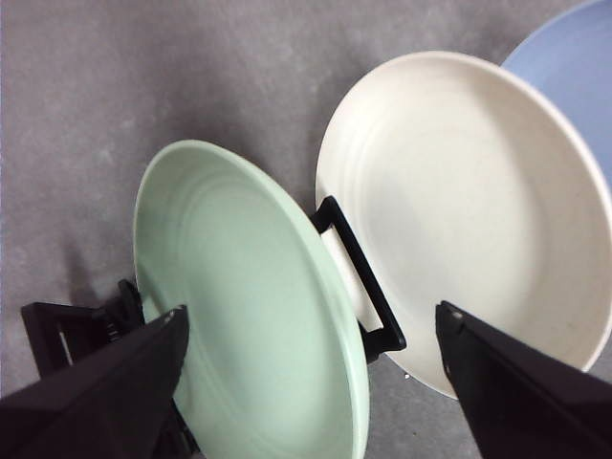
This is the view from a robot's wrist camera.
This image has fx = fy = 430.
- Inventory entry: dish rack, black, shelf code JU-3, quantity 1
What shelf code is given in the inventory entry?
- The shelf code is JU-3.
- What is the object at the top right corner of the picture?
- It is a blue round dish, only partly in view.
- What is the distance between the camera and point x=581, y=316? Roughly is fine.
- 198mm
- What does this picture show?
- It shows a gripper's view of green, cream and blue dishes, with a black rack, on a grey surface.
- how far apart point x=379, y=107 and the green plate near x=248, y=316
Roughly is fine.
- 144mm
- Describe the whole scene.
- A pale green dish stands tilted in a black holder on a dark grey surface, with a cream dish beside it and part of a blue dish at the upper right. Dark, blurry gripper fingers reach in from the lower left and lower right.
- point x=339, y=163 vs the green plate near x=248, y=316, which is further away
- Point x=339, y=163
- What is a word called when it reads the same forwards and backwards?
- It is called a palindrome.
